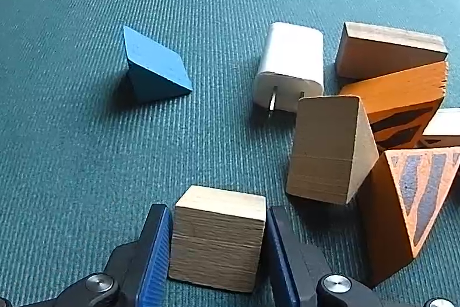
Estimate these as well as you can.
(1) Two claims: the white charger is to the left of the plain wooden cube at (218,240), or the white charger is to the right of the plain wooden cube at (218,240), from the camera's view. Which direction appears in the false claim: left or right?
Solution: left
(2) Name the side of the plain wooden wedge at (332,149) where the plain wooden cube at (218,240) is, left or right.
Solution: left
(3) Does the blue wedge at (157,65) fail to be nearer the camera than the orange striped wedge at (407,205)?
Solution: yes
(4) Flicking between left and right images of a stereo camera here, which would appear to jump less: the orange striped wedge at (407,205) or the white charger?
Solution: the white charger
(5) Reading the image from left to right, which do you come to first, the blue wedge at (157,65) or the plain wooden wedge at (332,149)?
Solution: the blue wedge
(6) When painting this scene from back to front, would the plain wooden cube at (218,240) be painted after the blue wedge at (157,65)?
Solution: yes
